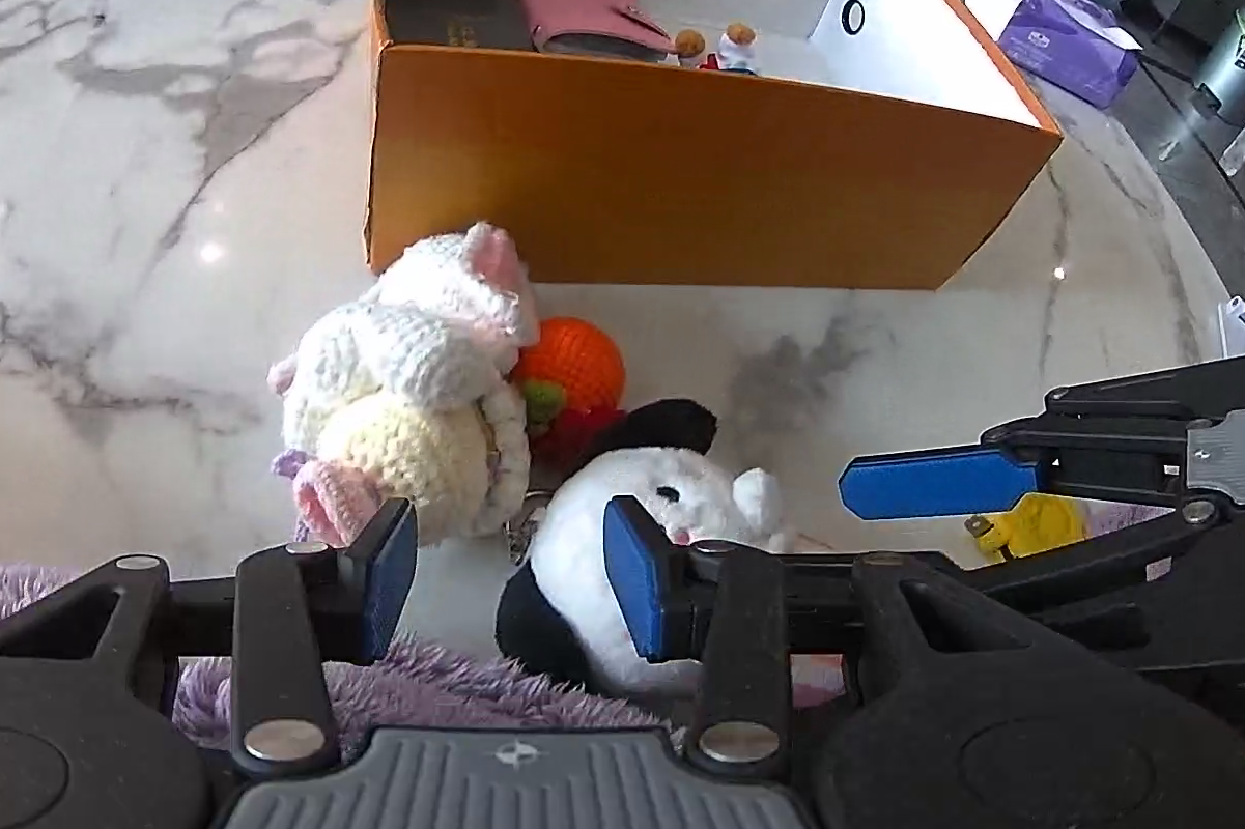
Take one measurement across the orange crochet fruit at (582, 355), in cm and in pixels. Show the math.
True size ≈ 2.6 cm
Edges: (561, 392), (599, 329)
Size in the image = √((599 − 561)² + (392 − 329)²) = 74 px
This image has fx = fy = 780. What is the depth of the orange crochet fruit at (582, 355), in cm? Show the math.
Depth = focal length × true size ÷ size in the image = 780 × 2.6 ÷ 74 = 27.4 cm
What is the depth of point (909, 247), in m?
0.328
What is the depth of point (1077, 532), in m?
0.269
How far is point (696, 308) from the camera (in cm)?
32.9
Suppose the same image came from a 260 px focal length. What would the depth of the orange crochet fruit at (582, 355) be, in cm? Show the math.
Depth = focal length × true size ÷ size in the image = 260 × 2.6 ÷ 74 = 9.1 cm
